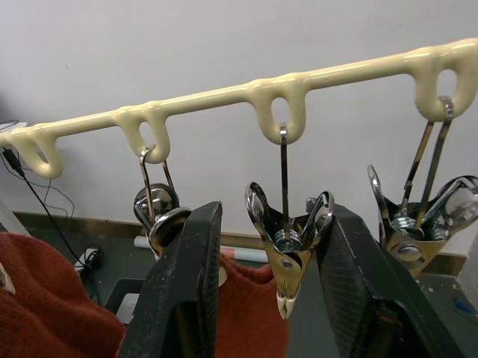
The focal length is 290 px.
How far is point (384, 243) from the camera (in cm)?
10.5
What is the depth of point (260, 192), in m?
0.106
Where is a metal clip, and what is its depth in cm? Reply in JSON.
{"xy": [291, 239], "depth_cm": 8.8}
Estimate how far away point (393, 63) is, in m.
0.081
